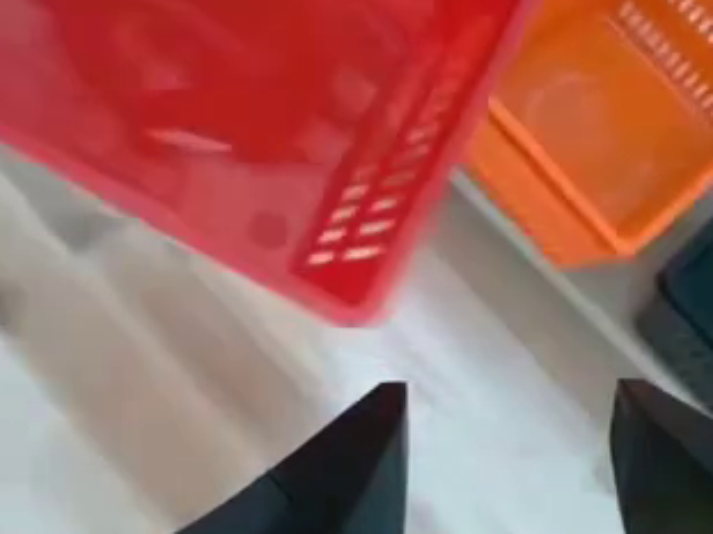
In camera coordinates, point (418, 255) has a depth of 37 cm.
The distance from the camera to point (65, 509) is 31 cm.
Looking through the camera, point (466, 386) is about 35 cm away.
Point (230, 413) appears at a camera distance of 33 cm.
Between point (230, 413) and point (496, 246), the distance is 16 cm.
